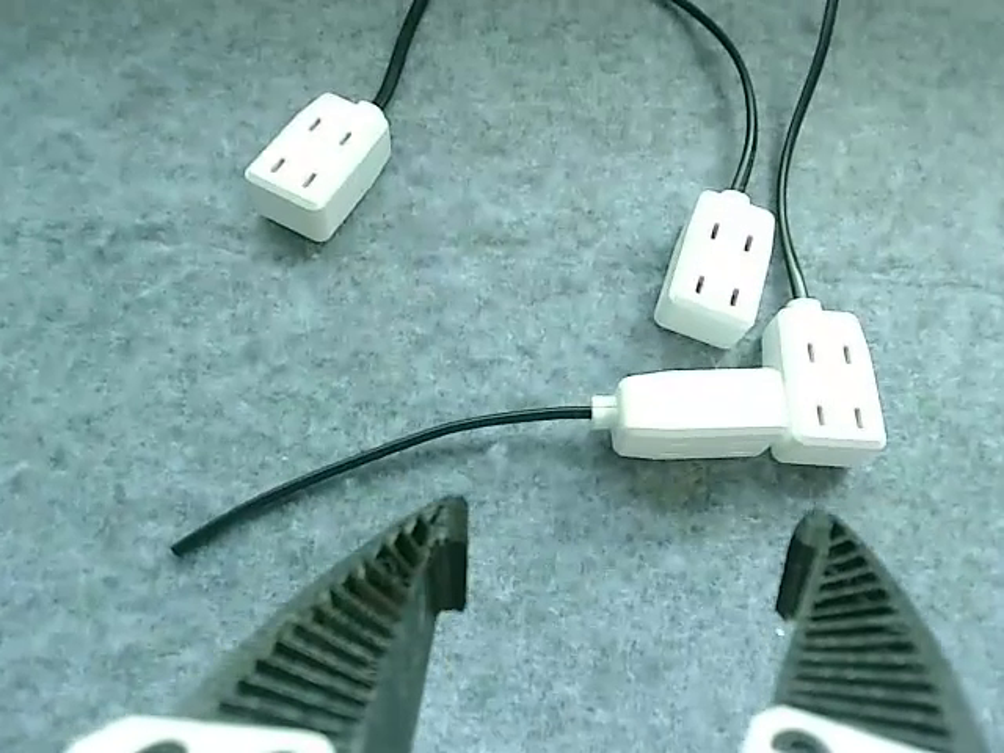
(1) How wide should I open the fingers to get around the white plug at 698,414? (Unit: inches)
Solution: 1 in
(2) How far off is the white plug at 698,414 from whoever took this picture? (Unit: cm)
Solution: 21 cm
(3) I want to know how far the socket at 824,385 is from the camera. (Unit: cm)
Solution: 22 cm
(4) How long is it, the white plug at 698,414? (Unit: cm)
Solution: 6 cm
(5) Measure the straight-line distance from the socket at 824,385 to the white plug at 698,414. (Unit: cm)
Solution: 4 cm
